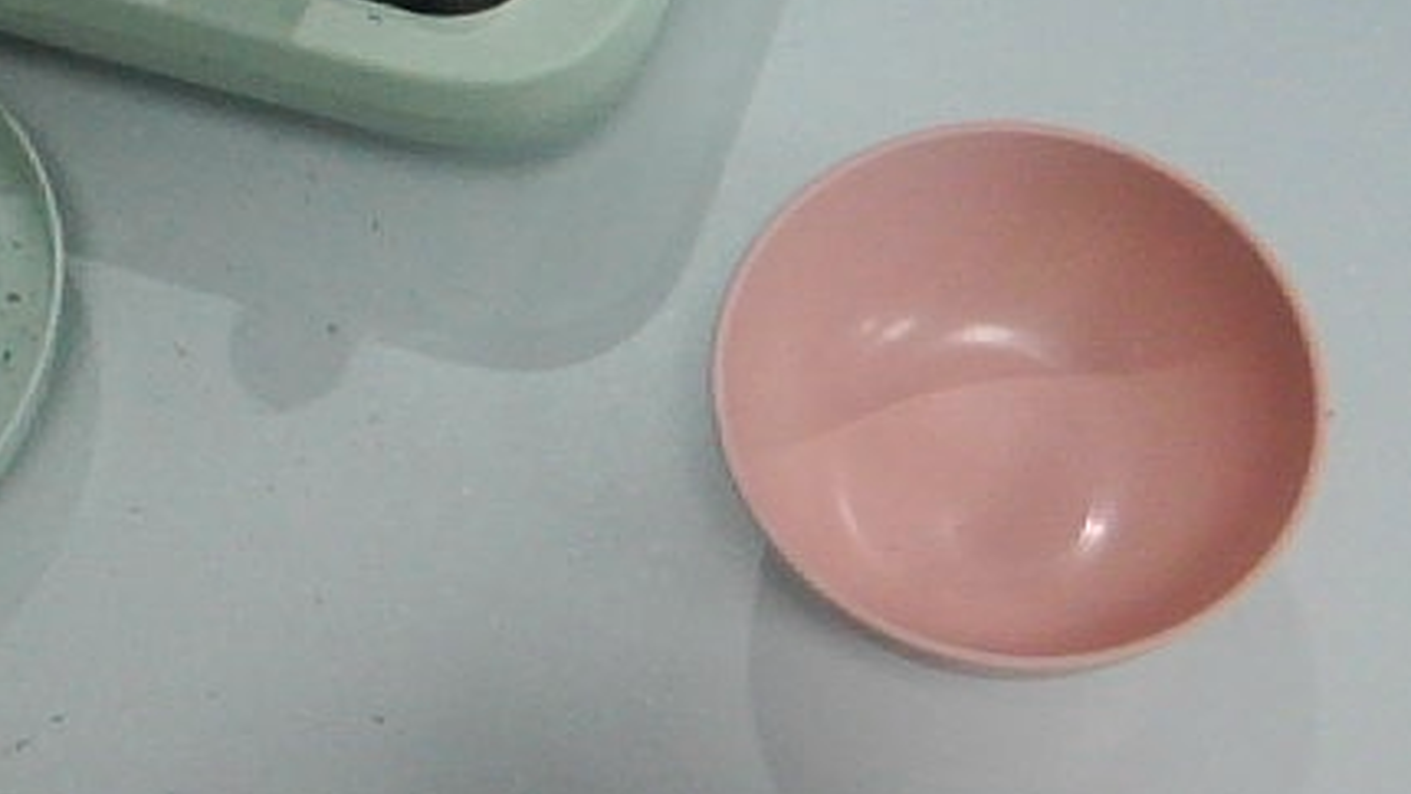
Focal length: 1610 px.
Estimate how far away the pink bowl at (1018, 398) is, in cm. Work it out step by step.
Actual size ≈ 13.2 cm
Edge pixels: (858, 158), (1171, 628)
Size in pixels = √((1171 − 858)² + (628 − 158)²) = 565 px
Depth = focal length × actual size / size in pixels = 1610 × 13.2 / 565 = 37.6 cm
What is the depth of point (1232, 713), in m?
0.388
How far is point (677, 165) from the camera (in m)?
0.442
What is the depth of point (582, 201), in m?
0.437
